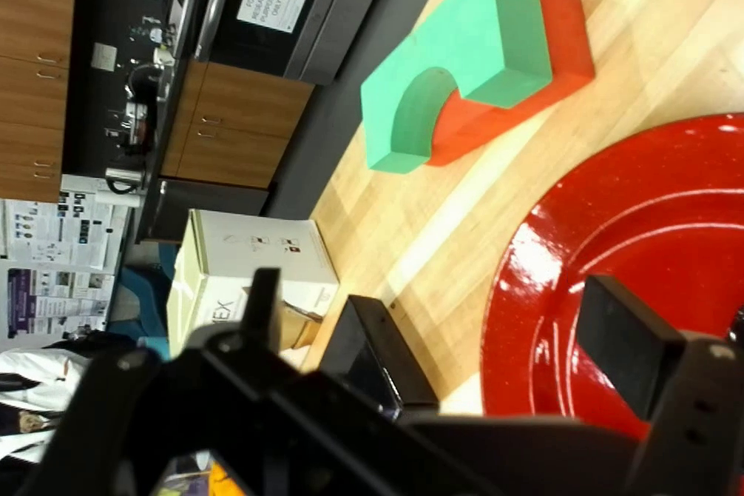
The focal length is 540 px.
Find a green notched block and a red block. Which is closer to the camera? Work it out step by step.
Green notched block: pixel (472, 45), depth ≈ 31.5 cm
Red block: pixel (461, 129), depth ≈ 38.2 cm
Depths: 31.5 < 38.2
Answer: green notched block
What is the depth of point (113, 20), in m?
2.94
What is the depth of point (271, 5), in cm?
260.7
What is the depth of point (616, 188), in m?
0.28
